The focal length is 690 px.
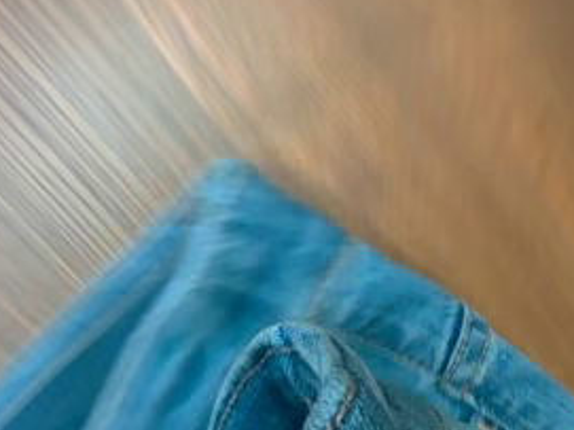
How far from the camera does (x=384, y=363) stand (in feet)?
0.596

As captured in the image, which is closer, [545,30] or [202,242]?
[202,242]

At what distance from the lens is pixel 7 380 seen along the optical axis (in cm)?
17.3

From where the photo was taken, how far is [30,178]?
0.582 ft

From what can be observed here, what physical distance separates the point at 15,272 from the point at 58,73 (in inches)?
1.94

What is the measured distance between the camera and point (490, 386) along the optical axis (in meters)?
0.185

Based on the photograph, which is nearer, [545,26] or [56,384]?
[56,384]

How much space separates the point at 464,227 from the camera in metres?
0.191

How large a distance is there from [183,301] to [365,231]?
51 millimetres

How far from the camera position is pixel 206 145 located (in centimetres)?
18.3

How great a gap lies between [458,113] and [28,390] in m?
0.133

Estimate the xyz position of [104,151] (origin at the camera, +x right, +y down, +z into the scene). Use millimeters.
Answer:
(-44, -15, 180)

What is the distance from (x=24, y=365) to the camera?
17.3cm

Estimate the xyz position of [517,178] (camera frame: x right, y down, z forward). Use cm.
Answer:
(6.7, -1.1, 19.5)

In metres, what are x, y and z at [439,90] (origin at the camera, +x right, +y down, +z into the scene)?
(0.043, -0.035, 0.193)

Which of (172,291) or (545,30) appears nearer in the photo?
(172,291)

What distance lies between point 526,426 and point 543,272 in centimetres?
4.5

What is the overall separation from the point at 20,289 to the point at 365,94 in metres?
0.100

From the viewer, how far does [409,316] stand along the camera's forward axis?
18.4 cm

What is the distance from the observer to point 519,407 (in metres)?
0.186

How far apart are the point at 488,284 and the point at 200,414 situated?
8.6cm
